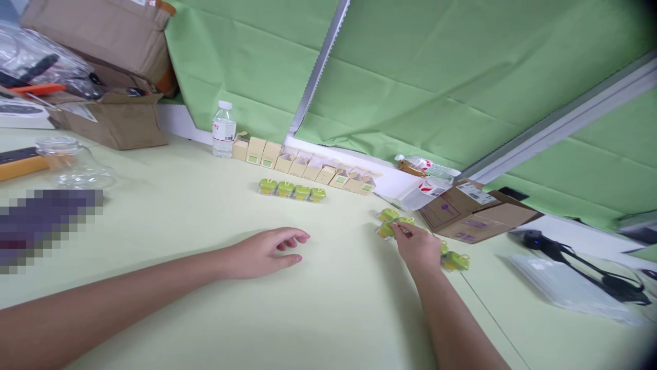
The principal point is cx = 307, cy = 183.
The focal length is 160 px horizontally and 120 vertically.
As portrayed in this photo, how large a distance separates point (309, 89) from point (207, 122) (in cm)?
33.5

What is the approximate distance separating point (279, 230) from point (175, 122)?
2.183 feet

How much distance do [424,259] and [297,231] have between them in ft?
0.81

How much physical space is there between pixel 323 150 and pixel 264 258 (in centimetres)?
44.5

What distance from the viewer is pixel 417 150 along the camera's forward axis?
0.63 meters

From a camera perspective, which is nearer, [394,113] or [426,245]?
[426,245]

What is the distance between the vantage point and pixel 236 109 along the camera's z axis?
0.51 metres

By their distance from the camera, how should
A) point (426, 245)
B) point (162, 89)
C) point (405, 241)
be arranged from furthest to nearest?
point (162, 89) → point (405, 241) → point (426, 245)

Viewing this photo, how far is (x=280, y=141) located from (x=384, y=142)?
0.40 metres

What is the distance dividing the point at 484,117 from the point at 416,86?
0.26 metres

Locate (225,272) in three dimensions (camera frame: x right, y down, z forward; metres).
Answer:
(-0.104, 0.150, 0.206)

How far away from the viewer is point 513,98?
0.45 metres

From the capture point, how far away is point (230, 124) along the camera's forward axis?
1.569ft

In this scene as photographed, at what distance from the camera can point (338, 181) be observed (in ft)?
1.90

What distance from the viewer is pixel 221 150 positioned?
534 millimetres

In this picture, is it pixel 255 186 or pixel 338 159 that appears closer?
pixel 255 186

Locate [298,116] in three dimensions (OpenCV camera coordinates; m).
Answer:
(-0.028, -0.303, 0.556)

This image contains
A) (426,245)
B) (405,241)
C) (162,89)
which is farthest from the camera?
(162,89)

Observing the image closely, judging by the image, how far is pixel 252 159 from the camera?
558 mm

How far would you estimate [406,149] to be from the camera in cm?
63.1

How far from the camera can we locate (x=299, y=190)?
17.70 inches

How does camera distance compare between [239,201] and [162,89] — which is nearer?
[239,201]

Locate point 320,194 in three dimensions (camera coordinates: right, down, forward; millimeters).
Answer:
(40, 40, 465)
